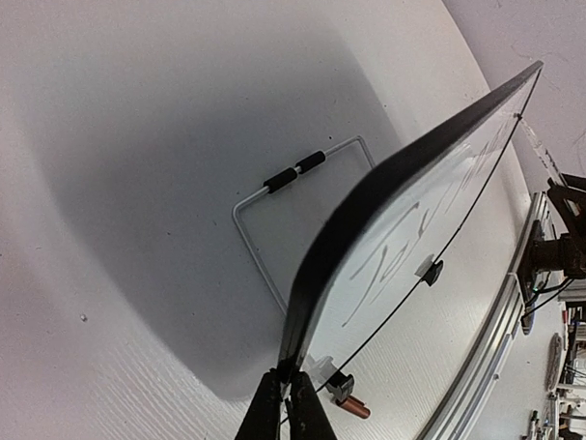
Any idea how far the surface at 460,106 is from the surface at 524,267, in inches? 12.4 in
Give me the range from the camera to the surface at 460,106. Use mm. 467 mm
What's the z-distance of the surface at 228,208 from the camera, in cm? 23.0 cm
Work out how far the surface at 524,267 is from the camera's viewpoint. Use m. 0.502 m
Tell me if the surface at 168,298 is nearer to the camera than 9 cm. no
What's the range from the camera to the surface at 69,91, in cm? 17.4 cm
